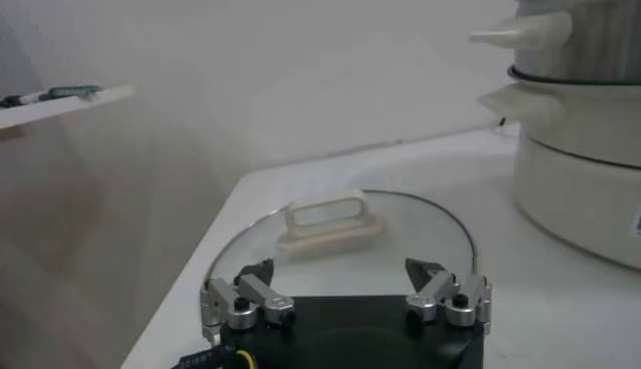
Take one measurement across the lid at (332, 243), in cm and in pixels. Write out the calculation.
Physical span ≈ 28.6 cm
Endpoints: (226, 245), (472, 241)
Span in the image = √((472 - 226)² + (245 - 241)²) = 246 px
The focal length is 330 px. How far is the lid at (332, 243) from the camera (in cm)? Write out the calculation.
Distance from the camera = focal length × physical span / span in the image = 330 × 28.6 / 246 = 38.4 cm
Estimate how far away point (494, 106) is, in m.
0.295
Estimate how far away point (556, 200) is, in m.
0.289
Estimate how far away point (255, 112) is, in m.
0.630
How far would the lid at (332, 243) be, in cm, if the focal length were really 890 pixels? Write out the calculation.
Distance from the camera = focal length × physical span / span in the image = 890 × 28.6 / 246 = 103.5 cm
